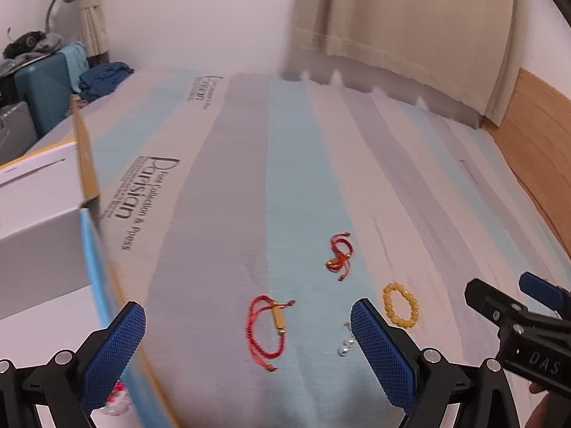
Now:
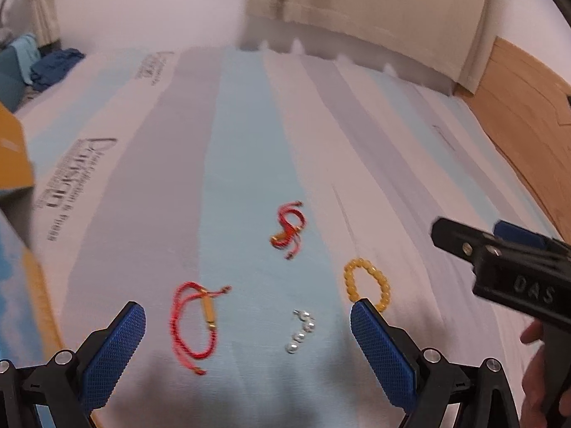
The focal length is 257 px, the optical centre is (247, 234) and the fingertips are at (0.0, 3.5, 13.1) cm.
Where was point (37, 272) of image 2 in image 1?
[115, 277]
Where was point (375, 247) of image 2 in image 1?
[408, 273]
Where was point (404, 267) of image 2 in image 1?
[430, 291]
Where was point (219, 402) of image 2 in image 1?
[285, 394]
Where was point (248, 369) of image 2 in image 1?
[308, 368]
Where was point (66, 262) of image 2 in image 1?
[144, 271]
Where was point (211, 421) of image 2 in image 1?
[276, 410]
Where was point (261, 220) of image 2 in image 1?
[317, 246]
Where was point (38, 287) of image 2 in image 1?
[118, 291]
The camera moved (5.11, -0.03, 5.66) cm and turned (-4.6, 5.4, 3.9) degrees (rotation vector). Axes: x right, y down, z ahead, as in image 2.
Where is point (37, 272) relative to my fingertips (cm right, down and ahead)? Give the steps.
Match in image 1: (115, 277)
Lens distortion: too large to triangulate
Depth by eye ~ 21.4 cm
Right of the camera ~ -23.5 cm
Down from the camera ~ 4.3 cm
Offset = (right, down, depth) - fingertips = (-23.5, 4.3, 21.4) - (0.0, 3.5, 13.1) = (-23.5, 0.8, 8.3) cm
Between the fingers? no
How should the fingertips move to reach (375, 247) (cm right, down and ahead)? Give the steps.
Match in image 1: (408, 273)
Lens distortion: too large to triangulate
Depth by eye ~ 30.9 cm
Right of the camera ~ 17.0 cm
Down from the camera ~ 1.7 cm
Offset = (right, down, depth) - fingertips = (17.0, 1.7, 30.9) - (0.0, 3.5, 13.1) = (17.0, -1.8, 17.8) cm
Between the fingers? no
